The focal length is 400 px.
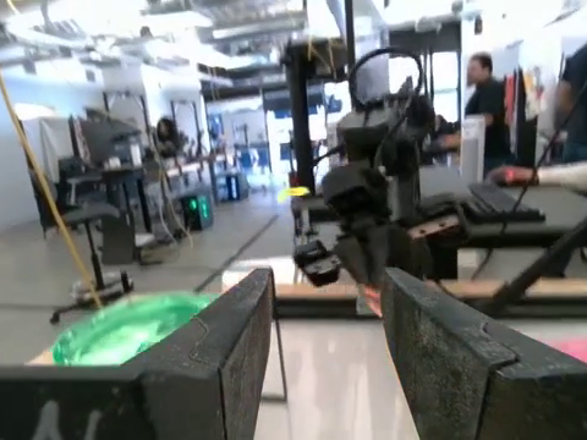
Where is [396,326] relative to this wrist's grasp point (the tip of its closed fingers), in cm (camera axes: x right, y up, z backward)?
(1.5, -0.5, 1.8)

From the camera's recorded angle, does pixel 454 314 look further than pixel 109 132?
No

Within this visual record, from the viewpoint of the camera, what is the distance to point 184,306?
42.2cm

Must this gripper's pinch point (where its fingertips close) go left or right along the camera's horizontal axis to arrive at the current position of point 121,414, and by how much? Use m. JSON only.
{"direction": "left", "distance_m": 0.024}

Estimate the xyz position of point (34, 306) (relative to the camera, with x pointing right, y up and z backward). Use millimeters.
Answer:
(-1893, -630, -2848)

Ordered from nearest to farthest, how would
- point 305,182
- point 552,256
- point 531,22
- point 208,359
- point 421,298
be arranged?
point 208,359 → point 421,298 → point 552,256 → point 305,182 → point 531,22

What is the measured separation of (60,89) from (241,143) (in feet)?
7.238

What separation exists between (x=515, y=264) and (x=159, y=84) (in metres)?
4.749

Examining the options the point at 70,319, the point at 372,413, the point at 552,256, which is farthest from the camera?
the point at 70,319

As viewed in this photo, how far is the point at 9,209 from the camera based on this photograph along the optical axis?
4992 mm

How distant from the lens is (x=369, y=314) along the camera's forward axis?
26.80 inches

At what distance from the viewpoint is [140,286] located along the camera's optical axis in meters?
3.101

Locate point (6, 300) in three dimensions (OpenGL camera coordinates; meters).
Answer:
(-2.213, -0.618, -2.997)

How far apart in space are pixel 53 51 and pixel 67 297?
3210 mm

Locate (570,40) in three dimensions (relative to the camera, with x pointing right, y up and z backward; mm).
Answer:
(3027, 1959, -4319)

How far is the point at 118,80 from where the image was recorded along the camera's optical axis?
468.4cm

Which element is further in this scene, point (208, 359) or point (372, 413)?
point (372, 413)

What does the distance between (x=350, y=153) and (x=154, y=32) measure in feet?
16.089

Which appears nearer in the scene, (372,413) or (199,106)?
(372,413)

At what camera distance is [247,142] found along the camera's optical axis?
4942 millimetres

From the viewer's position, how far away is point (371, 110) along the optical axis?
1.456ft

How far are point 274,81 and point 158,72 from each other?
1.399 m

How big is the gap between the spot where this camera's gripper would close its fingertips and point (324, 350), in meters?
0.517

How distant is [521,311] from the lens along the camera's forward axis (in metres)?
0.629

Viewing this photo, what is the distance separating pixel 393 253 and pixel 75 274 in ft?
12.028

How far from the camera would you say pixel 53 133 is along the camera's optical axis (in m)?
4.362

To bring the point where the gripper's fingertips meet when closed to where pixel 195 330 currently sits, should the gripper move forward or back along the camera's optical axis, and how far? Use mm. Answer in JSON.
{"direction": "back", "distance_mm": 39}
